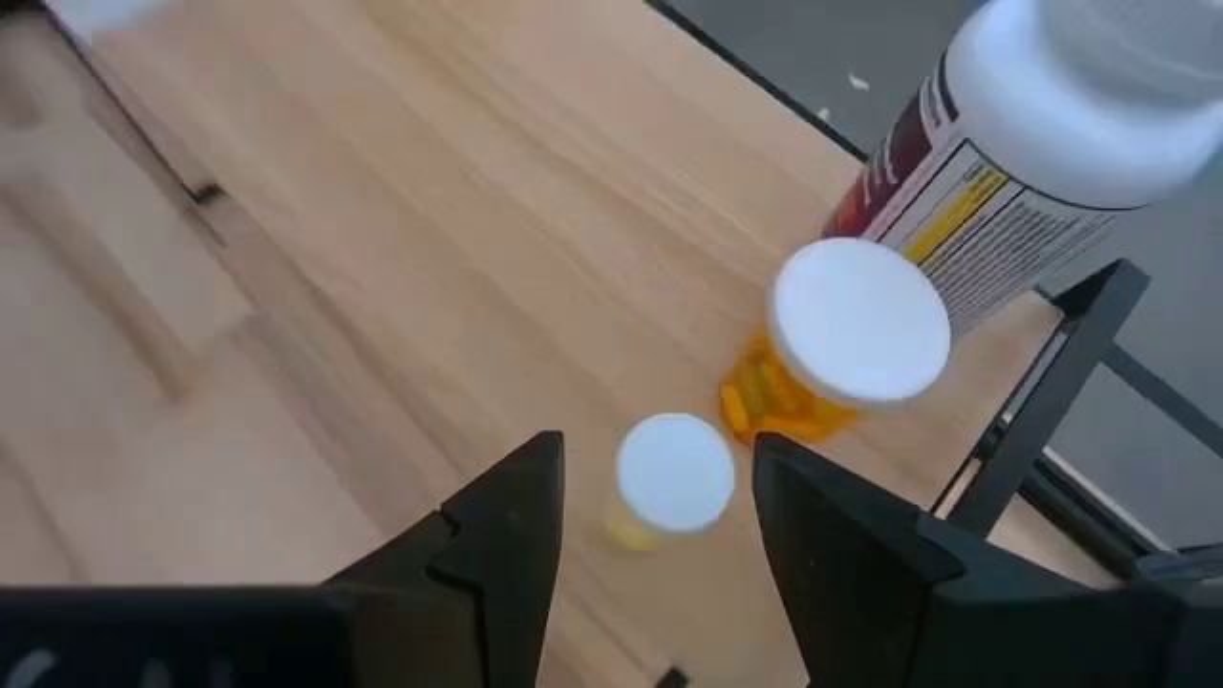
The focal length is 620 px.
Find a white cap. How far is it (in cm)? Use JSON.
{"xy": [860, 323], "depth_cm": 15.2}
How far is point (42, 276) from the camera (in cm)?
35.9
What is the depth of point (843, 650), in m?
0.075
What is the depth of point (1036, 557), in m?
0.365
